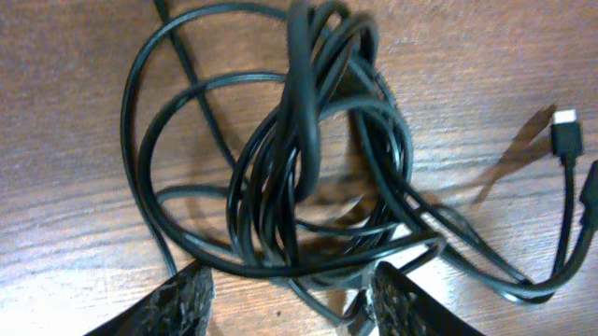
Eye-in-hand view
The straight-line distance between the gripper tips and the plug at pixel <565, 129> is 15 cm.
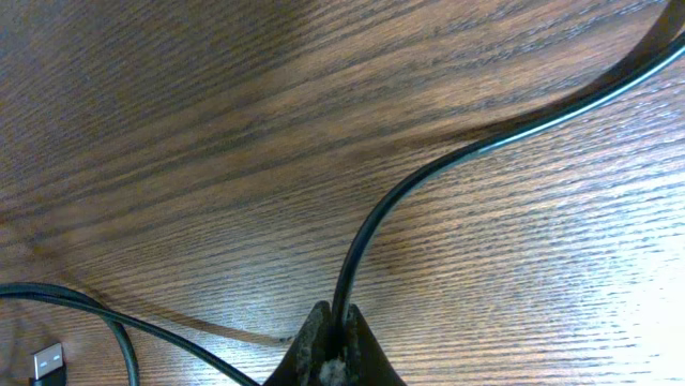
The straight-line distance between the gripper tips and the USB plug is 18 cm.
